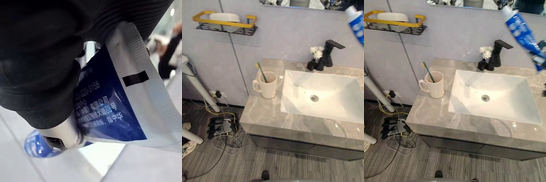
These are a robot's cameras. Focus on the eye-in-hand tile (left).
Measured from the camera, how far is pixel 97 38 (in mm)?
84

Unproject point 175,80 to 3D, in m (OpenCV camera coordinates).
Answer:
(0.241, -0.030, 0.360)

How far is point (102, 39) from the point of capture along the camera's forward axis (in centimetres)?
8.3

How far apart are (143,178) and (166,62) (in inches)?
14.02

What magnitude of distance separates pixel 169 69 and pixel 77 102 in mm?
361

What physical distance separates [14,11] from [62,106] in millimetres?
65

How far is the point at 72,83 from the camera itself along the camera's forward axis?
0.272 feet

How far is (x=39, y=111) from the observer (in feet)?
0.287

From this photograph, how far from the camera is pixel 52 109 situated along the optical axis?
9.1cm

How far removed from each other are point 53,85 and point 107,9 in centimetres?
5.1

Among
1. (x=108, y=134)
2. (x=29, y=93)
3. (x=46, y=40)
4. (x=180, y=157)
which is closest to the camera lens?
(x=46, y=40)

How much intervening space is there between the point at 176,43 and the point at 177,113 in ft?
1.235

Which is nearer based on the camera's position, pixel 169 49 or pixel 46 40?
pixel 46 40

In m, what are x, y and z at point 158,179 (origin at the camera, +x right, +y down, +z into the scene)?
(0.195, 0.255, 0.358)

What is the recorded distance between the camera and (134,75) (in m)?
0.080

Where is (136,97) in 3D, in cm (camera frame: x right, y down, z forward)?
(3.0, 0.4, 8.4)

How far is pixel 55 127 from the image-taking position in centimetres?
10.5

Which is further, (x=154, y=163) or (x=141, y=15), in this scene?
(x=154, y=163)

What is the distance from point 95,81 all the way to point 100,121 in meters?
0.035

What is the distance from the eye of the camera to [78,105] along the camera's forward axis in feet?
0.369

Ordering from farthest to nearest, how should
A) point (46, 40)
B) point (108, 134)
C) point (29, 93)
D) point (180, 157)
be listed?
1. point (180, 157)
2. point (108, 134)
3. point (29, 93)
4. point (46, 40)

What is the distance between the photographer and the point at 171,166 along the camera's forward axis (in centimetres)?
34.3

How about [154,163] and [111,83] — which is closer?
[111,83]
